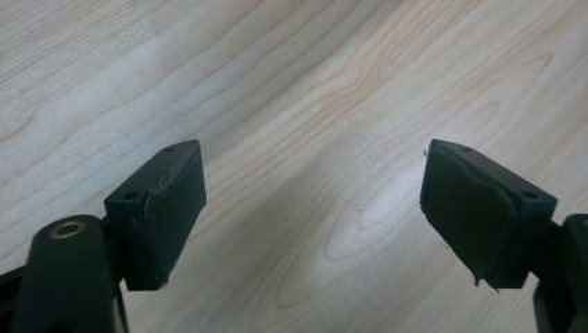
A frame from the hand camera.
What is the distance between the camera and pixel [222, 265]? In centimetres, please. 13.0 cm
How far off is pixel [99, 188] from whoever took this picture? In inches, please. 5.0 in
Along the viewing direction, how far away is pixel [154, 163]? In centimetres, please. 8.6 cm
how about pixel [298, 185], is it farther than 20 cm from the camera no
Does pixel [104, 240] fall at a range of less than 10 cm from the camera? yes
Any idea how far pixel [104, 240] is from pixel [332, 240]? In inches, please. 3.8 in
